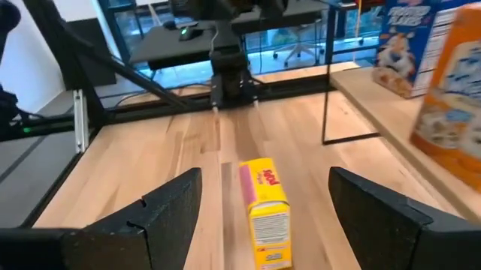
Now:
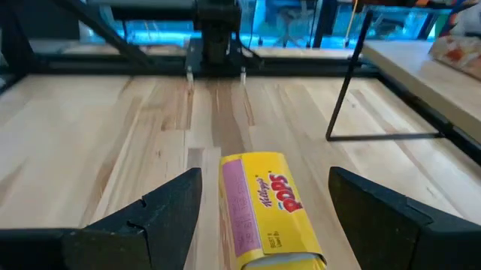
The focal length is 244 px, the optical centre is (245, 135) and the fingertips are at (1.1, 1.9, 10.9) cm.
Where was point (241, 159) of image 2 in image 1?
[248, 164]
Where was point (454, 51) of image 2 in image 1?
[383, 76]
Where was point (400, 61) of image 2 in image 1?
[351, 86]
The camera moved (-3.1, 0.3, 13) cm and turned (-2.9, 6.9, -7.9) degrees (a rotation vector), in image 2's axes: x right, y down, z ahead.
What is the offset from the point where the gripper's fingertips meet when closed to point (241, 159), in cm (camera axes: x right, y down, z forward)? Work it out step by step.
In image 1: (248, 164)
Lens distortion: small
Without the rotation = (248, 164) rotated by (2.9, -6.9, 7.9) degrees = (215, 150)
Parallax in x = 215 - 241 = -26 px
Pixels from centre = 215 - 245 = -30 px
Depth = (focal length * move right - pixels from centre * move ahead) / parallax = (244 * (-3.1) - (-30) * 13) / (-26) = (-756.4 - (-390)) / (-26) = -366.4 / (-26) = 14.1 cm
Right of the camera = (x - centre x) * depth / focal length = (241 - 245) * 14.1 / 244 = -0.2 cm
Down from the camera = (y - centre y) * depth / focal length = (159 - 135) * 14.1 / 244 = 1.4 cm
Offset = (right, down, depth) - fingertips = (-0.2, 1.4, 14.1) - (1.1, 1.9, 10.9) = (-1.3, -0.5, 3.2) cm
Between the fingers? no
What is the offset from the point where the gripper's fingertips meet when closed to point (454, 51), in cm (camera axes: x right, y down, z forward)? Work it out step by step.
In image 1: (383, 76)
Lens distortion: small
Without the rotation = (383, 76) rotated by (2.9, -6.9, 7.9) degrees = (355, 83)
Parallax in x = 355 - 454 = -99 px
Pixels from centre = 355 - 245 = 110 px
Depth = (focal length * move right - pixels from centre * move ahead) / parallax = (244 * (-3.1) - 110 * 13) / (-99) = (-756.4 - 1430) / (-99) = -2186.4 / (-99) = 22.1 cm
Right of the camera ≈ 19.2 cm
Down from the camera ≈ -7.8 cm
Offset = (right, down, depth) - fingertips = (19.2, -7.8, 22.1) - (1.1, 1.9, 10.9) = (18.1, -9.7, 11.2) cm
Between the fingers? no
